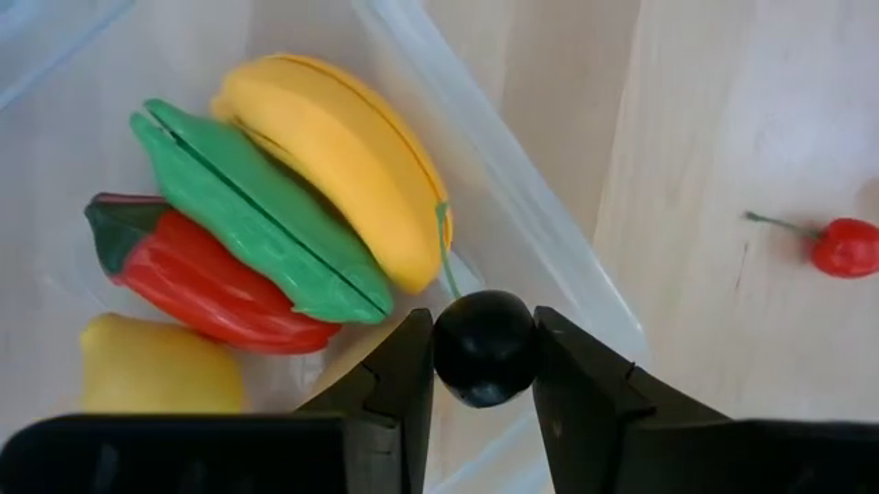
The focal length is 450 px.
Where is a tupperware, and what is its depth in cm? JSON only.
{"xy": [551, 268], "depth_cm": 18.6}
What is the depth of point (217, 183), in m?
0.130
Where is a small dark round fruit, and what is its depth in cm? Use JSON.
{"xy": [484, 347], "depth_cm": 9.1}
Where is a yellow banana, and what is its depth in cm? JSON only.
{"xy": [337, 157], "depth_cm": 13.2}
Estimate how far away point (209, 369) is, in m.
0.146
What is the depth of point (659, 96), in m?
0.178
